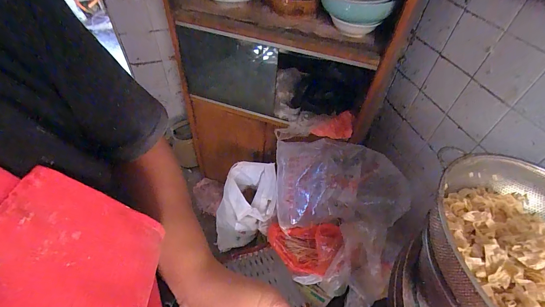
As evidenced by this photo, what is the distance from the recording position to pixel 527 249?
333 mm

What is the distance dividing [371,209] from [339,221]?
0.437 feet

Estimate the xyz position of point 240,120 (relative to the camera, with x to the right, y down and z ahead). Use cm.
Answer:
(-14.4, -14.8, 123.2)

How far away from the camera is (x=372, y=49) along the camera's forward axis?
36.43 inches

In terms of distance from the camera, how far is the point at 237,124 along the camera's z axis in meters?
1.255

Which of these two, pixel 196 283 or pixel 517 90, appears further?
pixel 517 90

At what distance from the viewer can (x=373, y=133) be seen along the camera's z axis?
51.53 inches

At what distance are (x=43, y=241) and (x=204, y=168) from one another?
1.362 meters

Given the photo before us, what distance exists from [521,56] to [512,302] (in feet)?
2.369

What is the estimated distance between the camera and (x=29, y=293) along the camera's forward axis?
143 mm

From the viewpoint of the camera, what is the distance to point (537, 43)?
700 millimetres

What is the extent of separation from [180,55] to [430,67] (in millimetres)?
988

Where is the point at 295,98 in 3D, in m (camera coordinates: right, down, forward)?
(0.093, -0.223, 1.113)

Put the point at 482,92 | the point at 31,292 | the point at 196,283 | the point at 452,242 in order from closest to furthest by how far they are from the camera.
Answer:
the point at 31,292 → the point at 196,283 → the point at 452,242 → the point at 482,92

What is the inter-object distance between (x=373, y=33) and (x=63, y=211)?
35.07 inches

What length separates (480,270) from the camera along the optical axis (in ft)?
1.136

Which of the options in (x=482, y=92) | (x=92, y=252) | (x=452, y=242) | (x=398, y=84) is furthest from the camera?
(x=398, y=84)

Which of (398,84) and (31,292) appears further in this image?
(398,84)

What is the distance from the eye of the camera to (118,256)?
18.8 centimetres

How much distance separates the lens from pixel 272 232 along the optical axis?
1.108 meters

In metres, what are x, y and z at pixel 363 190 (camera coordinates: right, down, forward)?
(0.352, 0.144, 1.054)

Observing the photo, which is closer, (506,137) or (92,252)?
(92,252)

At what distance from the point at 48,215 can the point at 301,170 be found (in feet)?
3.213
